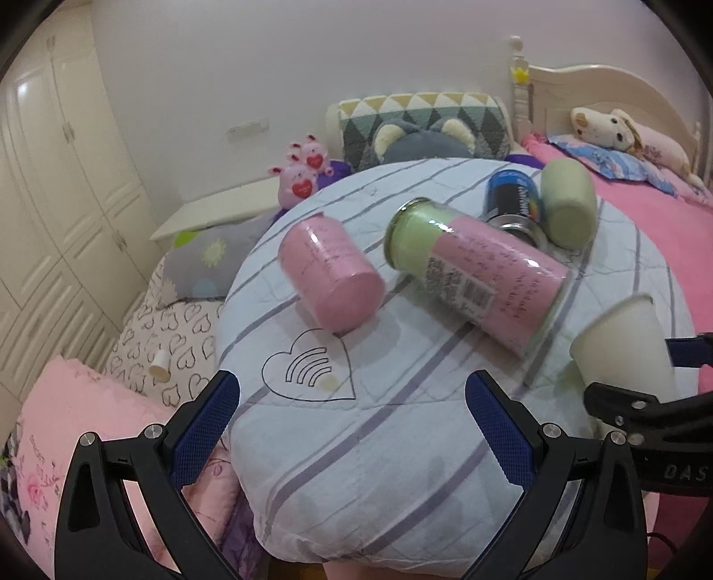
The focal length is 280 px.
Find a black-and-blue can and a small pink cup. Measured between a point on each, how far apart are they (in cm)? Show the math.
Black-and-blue can: pixel (513, 208), depth ~ 18.4 cm
Small pink cup: pixel (335, 279), depth ~ 17.1 cm
Gap across the image ~ 15.1 cm
Depth gap = 18.4 - 17.1 = 1.3 cm
Straight-line distance = sqrt(gap across the image**2 + depth gap**2) = sqrt(15.1**2 + 1.3**2) = 15.2 cm
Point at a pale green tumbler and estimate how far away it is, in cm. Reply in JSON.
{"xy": [568, 196], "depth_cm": 19.0}
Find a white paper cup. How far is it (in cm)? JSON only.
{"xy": [159, 367], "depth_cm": 71.6}
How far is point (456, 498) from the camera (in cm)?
10.6
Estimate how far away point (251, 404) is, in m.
0.17
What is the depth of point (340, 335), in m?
0.20
